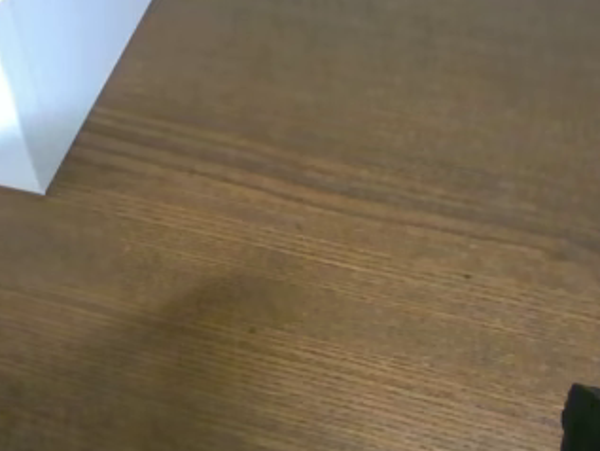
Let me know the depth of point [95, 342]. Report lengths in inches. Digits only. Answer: 8.7
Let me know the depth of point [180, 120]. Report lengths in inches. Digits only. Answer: 11.5
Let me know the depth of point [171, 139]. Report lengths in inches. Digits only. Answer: 11.1
